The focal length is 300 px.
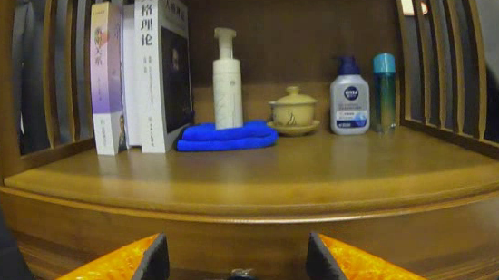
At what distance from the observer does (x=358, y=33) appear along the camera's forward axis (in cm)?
48.7

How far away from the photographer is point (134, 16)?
13.67 inches

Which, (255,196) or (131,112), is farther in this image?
(131,112)

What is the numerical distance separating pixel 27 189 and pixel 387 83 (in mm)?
499

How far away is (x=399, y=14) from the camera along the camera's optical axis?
17.47 inches

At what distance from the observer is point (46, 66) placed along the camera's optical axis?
1.004 ft

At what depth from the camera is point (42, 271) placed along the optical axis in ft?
0.766

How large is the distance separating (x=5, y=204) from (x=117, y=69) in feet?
0.822

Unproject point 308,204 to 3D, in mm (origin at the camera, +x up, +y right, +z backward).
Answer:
(-53, 42, -205)

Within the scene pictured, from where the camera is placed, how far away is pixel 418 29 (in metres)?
0.385

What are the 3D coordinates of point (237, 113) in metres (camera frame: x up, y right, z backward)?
(0.045, -0.018, -0.444)

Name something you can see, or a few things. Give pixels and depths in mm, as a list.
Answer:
- countertop stand upright books [140,73]: 363 mm
- blue-capped bottle [349,98]: 433 mm
- slim teal bottle [385,91]: 424 mm
- folded blue cloth [226,137]: 386 mm
- lidded tea bowl [293,111]: 443 mm
- white pump bottle [227,82]: 433 mm

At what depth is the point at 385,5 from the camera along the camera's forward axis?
0.464 metres

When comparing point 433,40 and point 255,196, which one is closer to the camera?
point 255,196

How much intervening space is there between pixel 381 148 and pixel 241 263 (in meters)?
0.241

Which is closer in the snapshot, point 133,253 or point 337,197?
point 133,253

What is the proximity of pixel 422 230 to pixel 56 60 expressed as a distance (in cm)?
46.0

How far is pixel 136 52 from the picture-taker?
1.169ft
